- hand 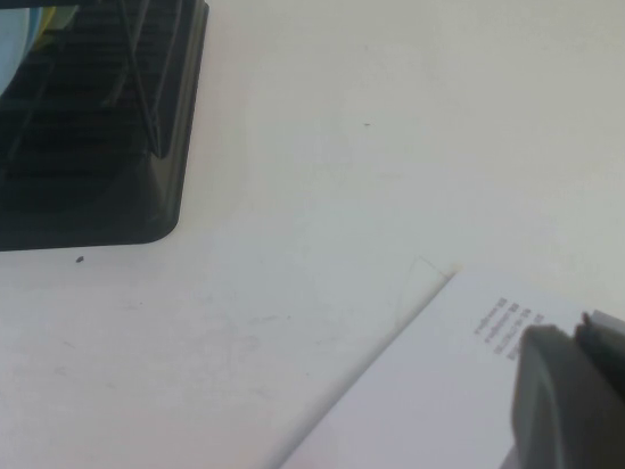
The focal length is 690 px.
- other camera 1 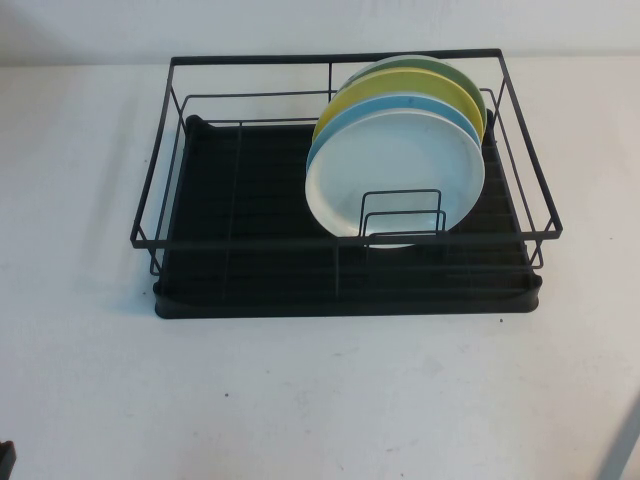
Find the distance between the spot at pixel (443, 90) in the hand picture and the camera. 44.4 centimetres.
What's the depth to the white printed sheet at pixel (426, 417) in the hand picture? 25.0 centimetres.
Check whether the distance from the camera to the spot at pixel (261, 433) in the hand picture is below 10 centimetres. No.
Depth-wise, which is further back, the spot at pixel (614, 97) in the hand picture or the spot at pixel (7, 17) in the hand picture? The spot at pixel (614, 97) in the hand picture.
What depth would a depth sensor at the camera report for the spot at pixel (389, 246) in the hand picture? 33.5 centimetres.
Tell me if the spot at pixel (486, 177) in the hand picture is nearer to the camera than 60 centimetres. Yes.
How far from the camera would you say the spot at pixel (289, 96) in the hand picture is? 44.1 centimetres.
